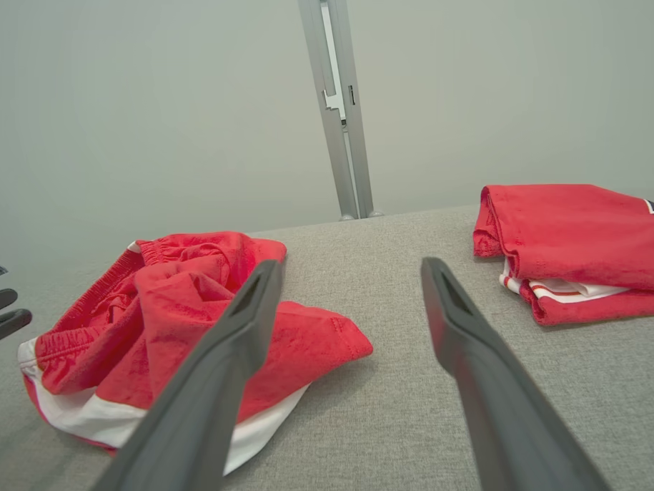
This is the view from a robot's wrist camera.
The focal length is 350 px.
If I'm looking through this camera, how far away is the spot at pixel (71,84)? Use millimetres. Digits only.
710

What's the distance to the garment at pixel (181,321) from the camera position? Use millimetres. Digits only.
193

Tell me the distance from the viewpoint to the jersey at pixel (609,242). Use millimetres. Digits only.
268

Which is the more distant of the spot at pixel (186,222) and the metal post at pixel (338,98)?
spot at pixel (186,222)

